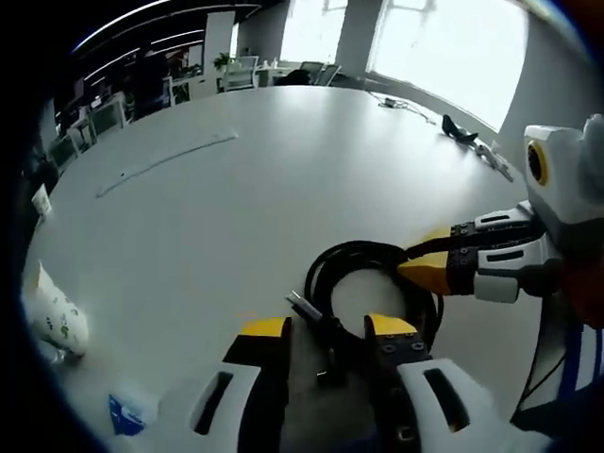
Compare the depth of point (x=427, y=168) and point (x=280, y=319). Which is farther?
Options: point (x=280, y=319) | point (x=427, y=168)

point (x=427, y=168)

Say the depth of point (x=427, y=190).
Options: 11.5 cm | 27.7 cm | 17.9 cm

27.7 cm

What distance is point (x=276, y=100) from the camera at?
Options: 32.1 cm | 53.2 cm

53.2 cm

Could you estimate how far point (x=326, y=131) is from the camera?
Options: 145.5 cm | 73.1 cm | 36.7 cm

36.7 cm

